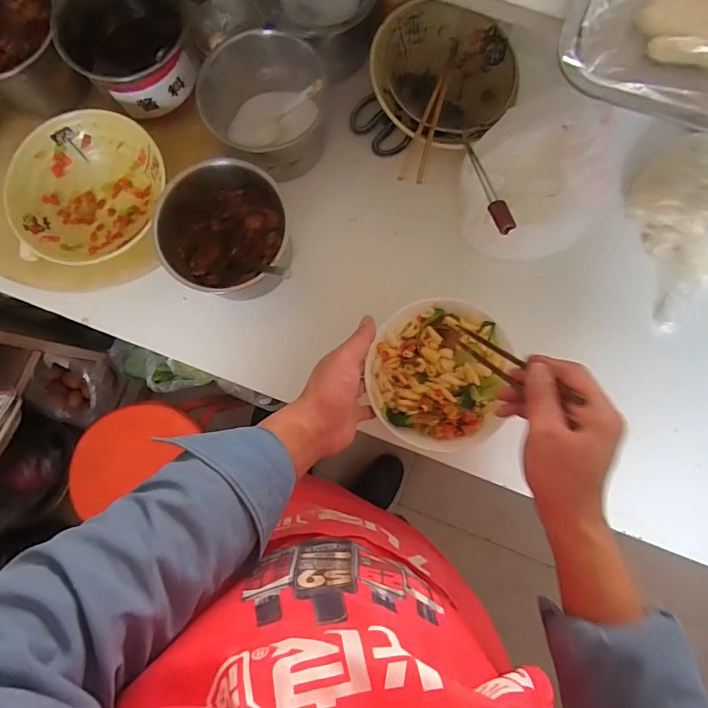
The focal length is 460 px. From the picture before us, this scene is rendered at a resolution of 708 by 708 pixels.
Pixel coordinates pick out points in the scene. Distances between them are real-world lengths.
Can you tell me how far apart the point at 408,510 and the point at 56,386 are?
91.8cm

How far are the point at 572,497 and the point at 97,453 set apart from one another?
841 mm

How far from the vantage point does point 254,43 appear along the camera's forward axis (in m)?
0.55

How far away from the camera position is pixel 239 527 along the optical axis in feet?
1.13

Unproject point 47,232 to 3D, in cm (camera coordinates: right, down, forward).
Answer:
(-37.4, -14.9, 56.1)

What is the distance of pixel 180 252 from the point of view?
1.876 feet

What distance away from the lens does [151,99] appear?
565 millimetres

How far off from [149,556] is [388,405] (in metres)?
0.30

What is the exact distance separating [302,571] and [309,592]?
4.0 cm

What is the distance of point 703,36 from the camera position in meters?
0.36

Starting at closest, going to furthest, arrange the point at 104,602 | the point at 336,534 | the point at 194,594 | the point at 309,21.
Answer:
the point at 104,602
the point at 194,594
the point at 336,534
the point at 309,21

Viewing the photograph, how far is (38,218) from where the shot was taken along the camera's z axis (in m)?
0.56

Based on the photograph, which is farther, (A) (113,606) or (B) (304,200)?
(B) (304,200)

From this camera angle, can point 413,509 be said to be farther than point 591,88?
Yes

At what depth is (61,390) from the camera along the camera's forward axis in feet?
3.46

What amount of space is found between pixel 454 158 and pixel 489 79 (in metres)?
0.13

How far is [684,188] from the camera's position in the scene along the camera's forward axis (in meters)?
0.54

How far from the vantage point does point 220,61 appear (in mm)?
542

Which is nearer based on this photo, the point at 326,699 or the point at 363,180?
the point at 326,699

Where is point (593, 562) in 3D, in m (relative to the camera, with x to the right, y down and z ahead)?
(0.175, 0.153, 0.342)

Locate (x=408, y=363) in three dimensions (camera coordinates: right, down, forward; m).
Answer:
(0.064, 0.011, 0.542)

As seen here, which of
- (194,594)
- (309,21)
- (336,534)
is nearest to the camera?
(194,594)
